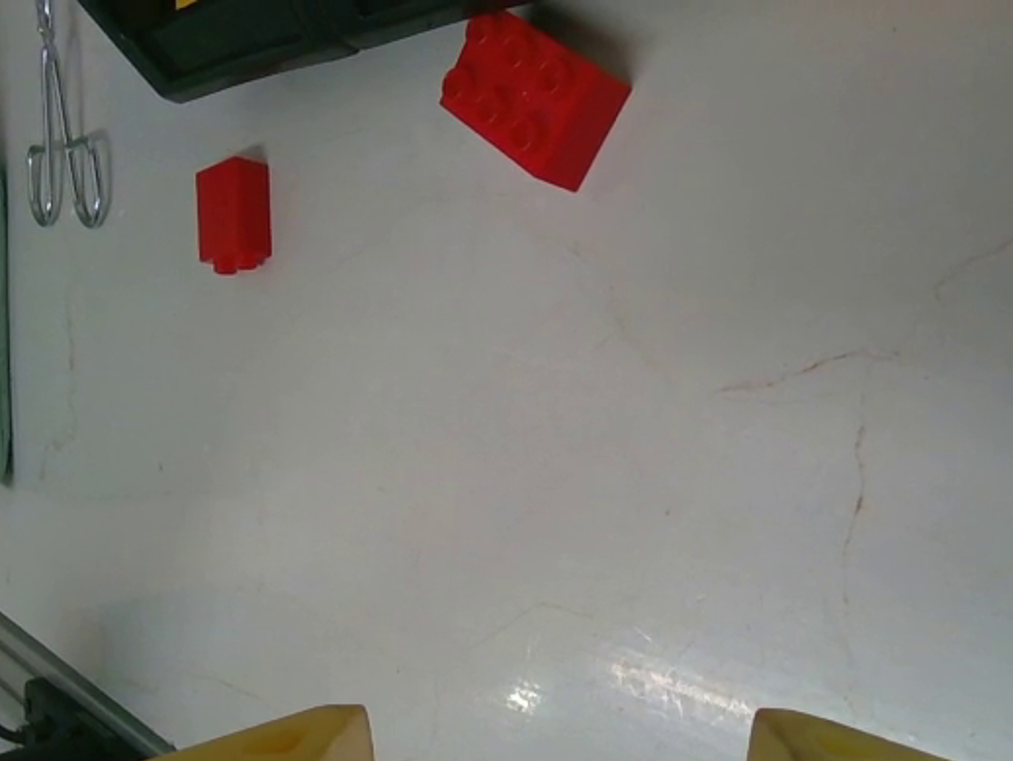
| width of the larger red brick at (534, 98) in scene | 3 centimeters |
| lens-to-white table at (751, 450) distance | 20 centimeters |
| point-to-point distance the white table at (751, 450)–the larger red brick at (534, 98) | 11 centimeters |
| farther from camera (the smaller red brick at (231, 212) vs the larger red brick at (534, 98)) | the smaller red brick |
